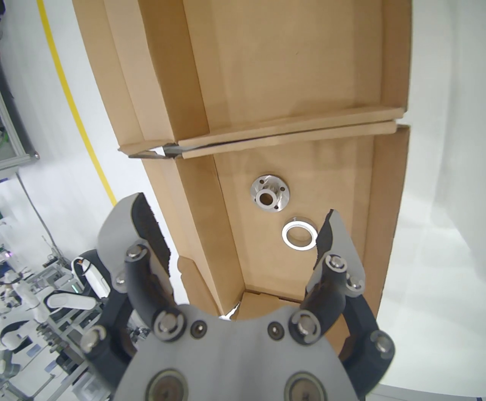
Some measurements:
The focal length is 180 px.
Question: What would you say the width of the round metal flange at (270, 194) is (millimetres)? No need to be exact. Answer in JSON.
Answer: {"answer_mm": 56}

Question: how far is the round metal flange at (270, 194) from the bolt at (306, 326) in real life
In millimetres, please. No need to be exact. Answer in JSON.
Answer: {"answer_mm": 187}

